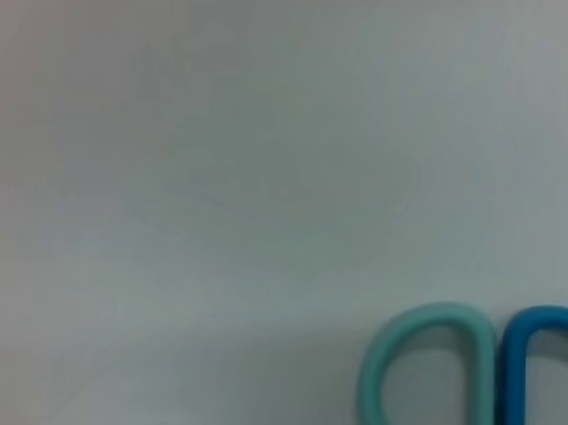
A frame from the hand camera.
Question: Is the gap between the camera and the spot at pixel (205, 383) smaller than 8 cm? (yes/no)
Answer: no

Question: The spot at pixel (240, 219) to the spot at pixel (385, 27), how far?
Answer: 5.0 cm

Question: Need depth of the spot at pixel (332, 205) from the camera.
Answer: 19.5 cm

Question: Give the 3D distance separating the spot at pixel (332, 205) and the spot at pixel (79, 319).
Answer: 5.7 cm

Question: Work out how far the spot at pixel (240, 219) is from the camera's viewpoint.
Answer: 19.5 cm

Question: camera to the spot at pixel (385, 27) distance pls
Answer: 20.0 cm

